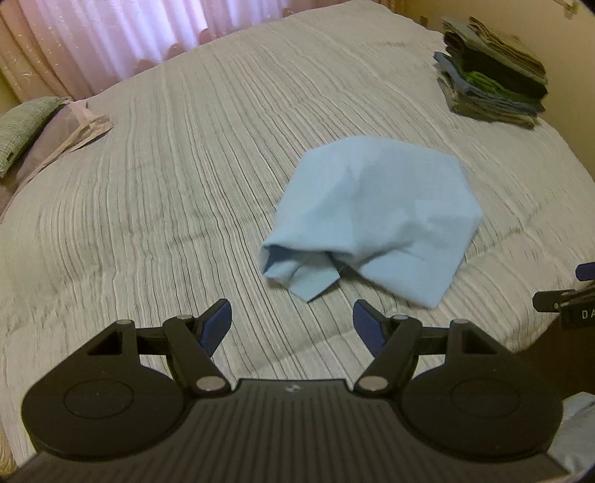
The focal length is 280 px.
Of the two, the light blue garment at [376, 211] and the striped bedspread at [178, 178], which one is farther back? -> the striped bedspread
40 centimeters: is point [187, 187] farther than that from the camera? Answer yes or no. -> yes
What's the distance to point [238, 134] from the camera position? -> 63.4 centimeters
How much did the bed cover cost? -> I can't tell from the photo.
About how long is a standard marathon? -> A standard marathon is about 42.2 kilometres, or 26.2 miles, long.
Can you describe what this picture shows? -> A black two-armed gripper is held over a bed with a pale ridged cover, where a light blue cloth lies near the middle and a stack of folded clothes sits near a far corner.
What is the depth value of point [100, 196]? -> 55.0 centimeters
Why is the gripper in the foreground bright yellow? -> It isn't yellow; it's mostly black.
